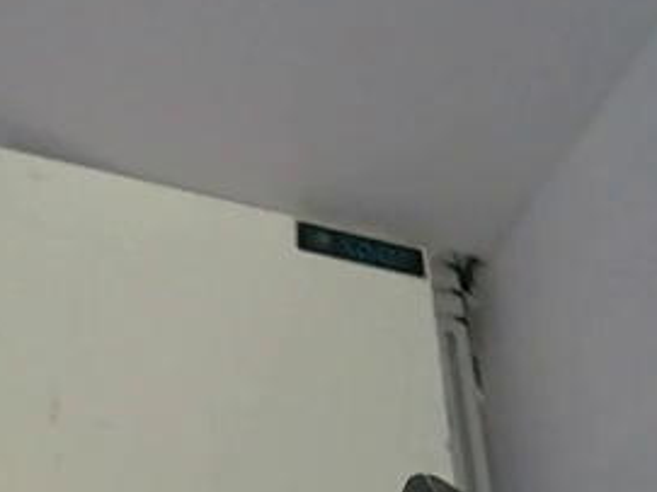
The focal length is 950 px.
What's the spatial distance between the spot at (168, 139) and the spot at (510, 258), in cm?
28.6
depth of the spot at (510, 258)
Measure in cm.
79.0
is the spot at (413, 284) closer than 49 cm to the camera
Nope
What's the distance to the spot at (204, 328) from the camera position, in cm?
67.0
